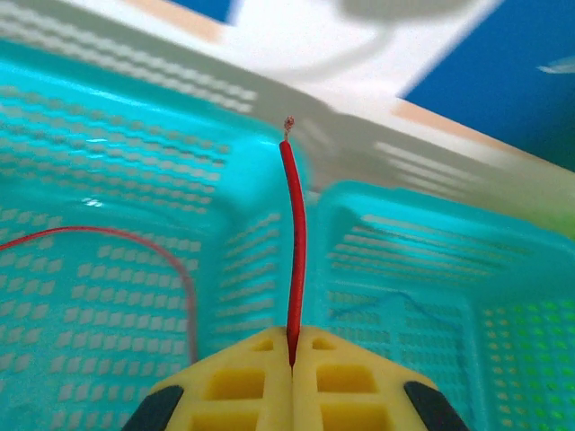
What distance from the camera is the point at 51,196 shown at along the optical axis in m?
0.246

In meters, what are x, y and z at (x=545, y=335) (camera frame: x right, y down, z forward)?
(0.222, 0.104, 0.301)

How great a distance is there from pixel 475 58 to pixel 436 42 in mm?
28

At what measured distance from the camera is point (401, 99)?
0.812 ft

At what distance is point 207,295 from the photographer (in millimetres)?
265

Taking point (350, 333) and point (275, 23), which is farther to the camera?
point (350, 333)

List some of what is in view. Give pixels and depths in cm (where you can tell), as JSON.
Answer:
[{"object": "teal basket", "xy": [82, 297], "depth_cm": 23.5}, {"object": "thin red cable", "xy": [299, 225]}]

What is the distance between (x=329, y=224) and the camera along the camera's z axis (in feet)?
0.702

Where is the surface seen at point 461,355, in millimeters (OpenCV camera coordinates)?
(166, 134, 335)

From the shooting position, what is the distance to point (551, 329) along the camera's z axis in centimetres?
29.8

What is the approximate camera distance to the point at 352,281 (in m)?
0.317

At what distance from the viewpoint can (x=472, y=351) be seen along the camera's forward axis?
0.340m

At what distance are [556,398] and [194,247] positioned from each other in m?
0.317

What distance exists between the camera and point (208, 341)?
248 mm

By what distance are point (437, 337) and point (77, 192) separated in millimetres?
330

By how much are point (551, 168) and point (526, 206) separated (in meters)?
0.070
